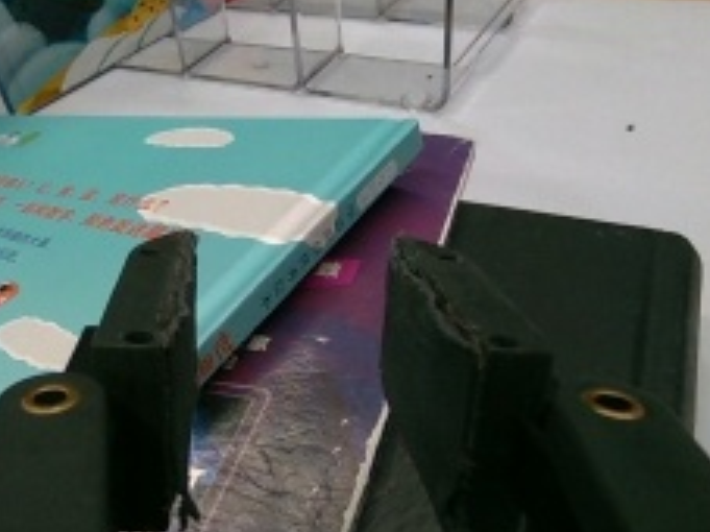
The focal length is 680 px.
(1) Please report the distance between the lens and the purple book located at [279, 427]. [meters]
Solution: 0.147 m
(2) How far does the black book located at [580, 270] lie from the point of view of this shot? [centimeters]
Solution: 19.5 cm
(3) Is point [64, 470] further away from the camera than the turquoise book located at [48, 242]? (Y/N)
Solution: N
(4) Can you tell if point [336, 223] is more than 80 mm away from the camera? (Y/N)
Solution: Y
